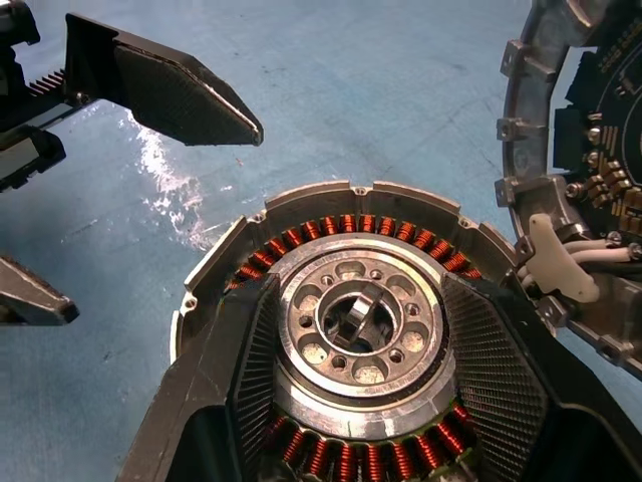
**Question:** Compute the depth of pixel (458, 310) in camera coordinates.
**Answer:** Pixel (458, 310) has a depth from the camera of 94 millimetres.

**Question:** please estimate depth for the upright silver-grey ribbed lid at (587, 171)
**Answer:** Relative to the camera, the upright silver-grey ribbed lid at (587, 171) sits at a depth of 89 millimetres.

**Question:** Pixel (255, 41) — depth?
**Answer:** The distance from the camera to pixel (255, 41) is 285 millimetres.

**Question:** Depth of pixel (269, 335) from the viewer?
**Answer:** The camera depth at pixel (269, 335) is 89 millimetres.

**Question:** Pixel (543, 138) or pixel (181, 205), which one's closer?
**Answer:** Comparing pixel (181, 205) and pixel (543, 138), the smaller distance from the camera belongs to pixel (543, 138).

